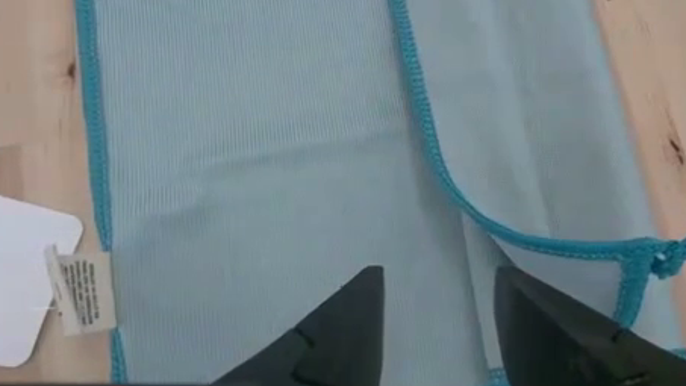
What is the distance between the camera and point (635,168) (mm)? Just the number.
181
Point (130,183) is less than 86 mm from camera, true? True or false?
false
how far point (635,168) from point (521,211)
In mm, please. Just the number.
51
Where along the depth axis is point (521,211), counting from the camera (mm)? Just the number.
176
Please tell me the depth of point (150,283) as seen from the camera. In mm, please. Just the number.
168
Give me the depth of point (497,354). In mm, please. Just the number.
164
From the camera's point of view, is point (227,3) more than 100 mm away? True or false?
true
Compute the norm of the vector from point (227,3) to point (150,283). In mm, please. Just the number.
107
